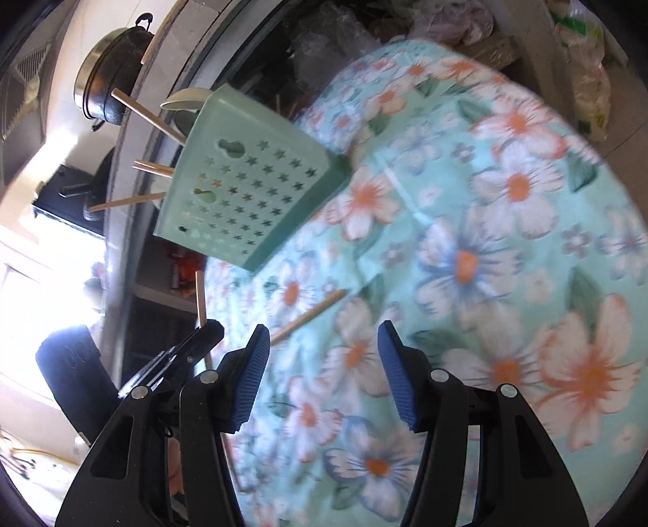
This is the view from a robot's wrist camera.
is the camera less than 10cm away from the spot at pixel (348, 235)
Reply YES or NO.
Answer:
NO
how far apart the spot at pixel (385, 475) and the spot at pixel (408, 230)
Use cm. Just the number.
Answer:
15.5
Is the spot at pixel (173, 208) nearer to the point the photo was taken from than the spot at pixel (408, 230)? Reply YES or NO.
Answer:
NO
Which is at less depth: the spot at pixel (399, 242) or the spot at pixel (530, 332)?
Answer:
spot at pixel (530, 332)
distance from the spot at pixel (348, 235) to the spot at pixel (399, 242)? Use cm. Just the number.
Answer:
4.5
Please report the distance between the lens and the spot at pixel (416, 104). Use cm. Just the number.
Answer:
17.8
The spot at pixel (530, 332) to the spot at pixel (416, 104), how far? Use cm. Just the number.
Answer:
20.2
